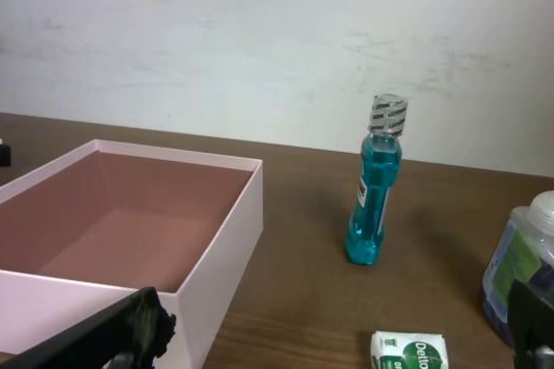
If a wipe transition reveals the image starting from the right edge, is the gripper revealed after or before the soap bar at 400,350?
Options: after | before
after
Holding the gripper still, which way must the blue bottle at 380,148 be shifted, right or left as the camera sees it, to end up at the gripper?
Options: left | right
left
